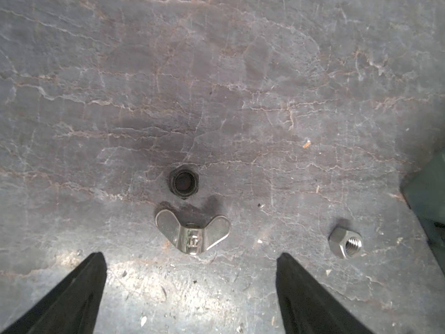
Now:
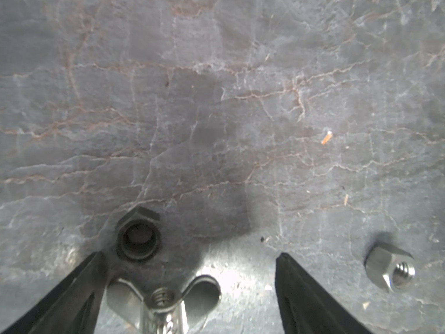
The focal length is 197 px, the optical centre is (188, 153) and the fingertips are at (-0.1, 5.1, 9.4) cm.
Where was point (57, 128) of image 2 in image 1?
[143, 108]
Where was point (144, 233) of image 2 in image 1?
[186, 182]
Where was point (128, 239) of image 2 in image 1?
[177, 182]
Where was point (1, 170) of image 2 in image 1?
[107, 127]
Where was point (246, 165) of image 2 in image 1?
[253, 152]
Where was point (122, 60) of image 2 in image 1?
[187, 75]
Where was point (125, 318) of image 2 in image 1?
[167, 236]
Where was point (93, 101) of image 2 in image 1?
[166, 96]
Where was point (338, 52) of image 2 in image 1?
[317, 91]
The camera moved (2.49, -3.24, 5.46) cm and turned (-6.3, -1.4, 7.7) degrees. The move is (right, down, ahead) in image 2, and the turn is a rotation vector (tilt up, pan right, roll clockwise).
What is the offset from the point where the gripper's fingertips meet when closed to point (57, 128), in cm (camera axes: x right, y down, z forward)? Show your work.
Same point in image 1: (143, 108)
Lens distortion: small
Without the rotation = (143, 108) rotated by (6.3, 1.4, -7.7) degrees = (140, 91)
Shift in x = 140 - 57 = 83 px
Pixels from centre = 140 - 188 = -48 px
Depth = (focal length × move right - pixels from centre × move ahead) / shift = (197 × 2.49 - (-48) × 5.46) / 83 = (490.53 - (-262.08)) / 83 = 752.61 / 83 = 9.1 cm
Right of the camera ≈ -6.1 cm
Down from the camera ≈ -1.0 cm
From the fingertips = (right, down, depth) - fingertips = (-6.1, -1.0, 9.1) - (-0.1, 5.1, 9.4) = (-6.0, -6.1, -0.3) cm
Between the fingers? no
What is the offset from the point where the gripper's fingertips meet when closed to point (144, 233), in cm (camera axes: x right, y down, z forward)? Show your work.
Same point in image 1: (186, 182)
Lens distortion: small
Without the rotation = (186, 182) rotated by (6.3, 1.4, -7.7) degrees = (193, 160)
Shift in y = 160 - 233 = -73 px
Pixels from centre = 160 - 153 = 7 px
Depth = (focal length × move down - pixels from centre × move ahead) / shift = (197 × (-3.24) - 7 × 5.46) / (-73) = (-638.28 - 38.22) / (-73) = -676.5 / (-73) = 9.3 cm
Right of the camera ≈ -2.1 cm
Down from the camera ≈ 3.5 cm
From the fingertips = (right, down, depth) - fingertips = (-2.1, 3.5, 9.3) - (-0.1, 5.1, 9.4) = (-2.0, -1.6, -0.1) cm
Between the fingers? maybe
